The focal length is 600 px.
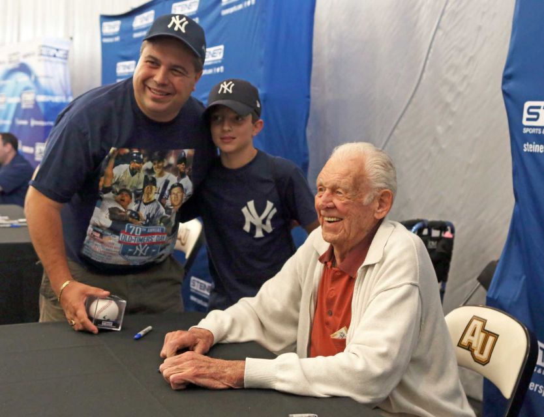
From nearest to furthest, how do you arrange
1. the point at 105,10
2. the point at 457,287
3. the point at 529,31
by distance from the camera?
the point at 529,31 < the point at 457,287 < the point at 105,10

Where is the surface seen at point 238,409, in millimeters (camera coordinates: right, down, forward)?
(-78, 466, 1388)

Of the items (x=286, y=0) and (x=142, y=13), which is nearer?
(x=286, y=0)

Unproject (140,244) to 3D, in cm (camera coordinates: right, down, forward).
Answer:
(-50, 14, 230)

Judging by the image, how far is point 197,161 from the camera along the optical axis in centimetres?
249

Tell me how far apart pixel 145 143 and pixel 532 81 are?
153 centimetres

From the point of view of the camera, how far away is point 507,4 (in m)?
3.12

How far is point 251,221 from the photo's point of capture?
265cm

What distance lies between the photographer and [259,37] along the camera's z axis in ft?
12.8

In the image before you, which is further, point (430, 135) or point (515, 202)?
point (430, 135)

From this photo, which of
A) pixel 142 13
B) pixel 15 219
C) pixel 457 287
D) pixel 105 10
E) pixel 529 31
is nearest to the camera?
pixel 529 31

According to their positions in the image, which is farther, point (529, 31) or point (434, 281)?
point (529, 31)

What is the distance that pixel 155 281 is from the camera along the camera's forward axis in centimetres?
247

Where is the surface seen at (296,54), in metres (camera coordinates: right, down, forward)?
(0.15, -0.97, 3.77)

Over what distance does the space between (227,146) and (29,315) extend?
83.2 inches

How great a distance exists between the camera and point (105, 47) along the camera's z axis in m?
6.80

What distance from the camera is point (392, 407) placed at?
1.65m

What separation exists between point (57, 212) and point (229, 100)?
87 centimetres

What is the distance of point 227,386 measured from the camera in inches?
59.6

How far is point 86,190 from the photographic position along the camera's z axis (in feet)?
7.38

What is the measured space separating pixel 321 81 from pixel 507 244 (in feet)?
7.01

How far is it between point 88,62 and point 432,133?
677 centimetres

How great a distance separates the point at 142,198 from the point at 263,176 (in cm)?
63
